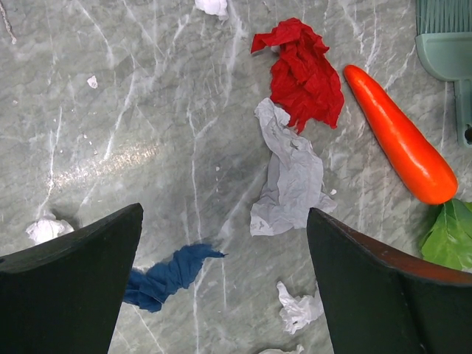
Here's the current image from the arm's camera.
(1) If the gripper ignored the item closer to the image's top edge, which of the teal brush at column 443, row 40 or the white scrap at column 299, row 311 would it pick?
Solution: the white scrap
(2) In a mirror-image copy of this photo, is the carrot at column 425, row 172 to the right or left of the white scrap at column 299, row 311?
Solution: left
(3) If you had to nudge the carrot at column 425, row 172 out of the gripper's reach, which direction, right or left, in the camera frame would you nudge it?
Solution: right
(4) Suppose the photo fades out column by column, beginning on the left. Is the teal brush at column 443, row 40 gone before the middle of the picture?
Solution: no
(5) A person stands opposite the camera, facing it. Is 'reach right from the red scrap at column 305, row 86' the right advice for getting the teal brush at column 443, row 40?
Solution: no
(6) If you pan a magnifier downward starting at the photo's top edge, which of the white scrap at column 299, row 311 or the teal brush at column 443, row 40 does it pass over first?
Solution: the teal brush
